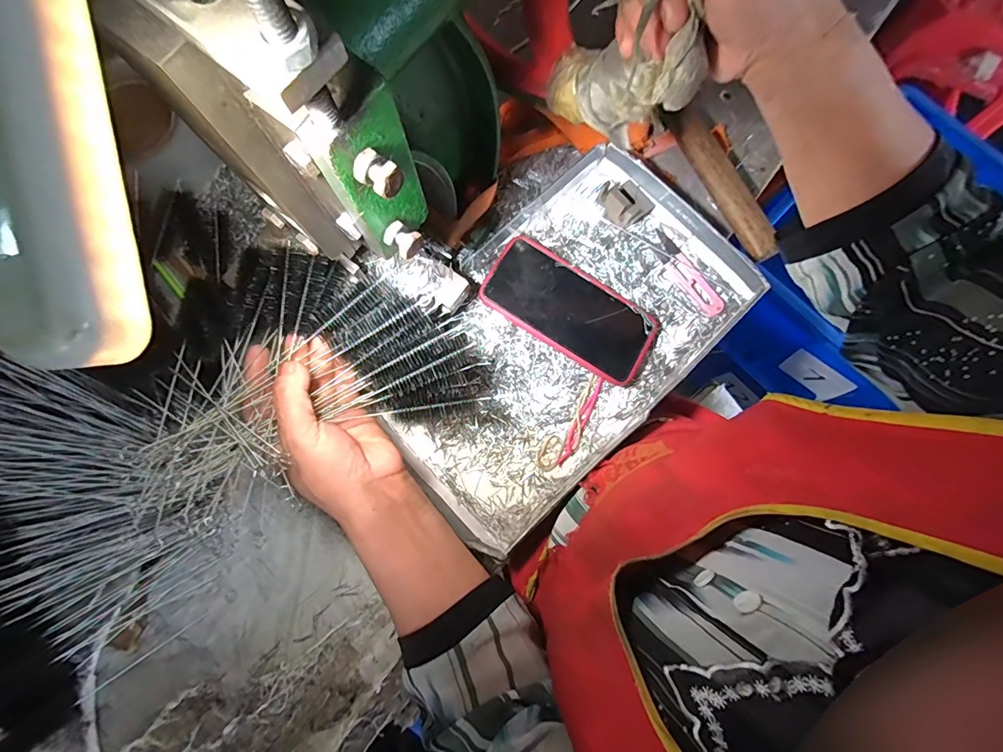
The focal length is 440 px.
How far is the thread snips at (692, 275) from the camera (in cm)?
43.0
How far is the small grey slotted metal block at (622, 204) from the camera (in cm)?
42.9
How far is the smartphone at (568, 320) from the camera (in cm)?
40.4
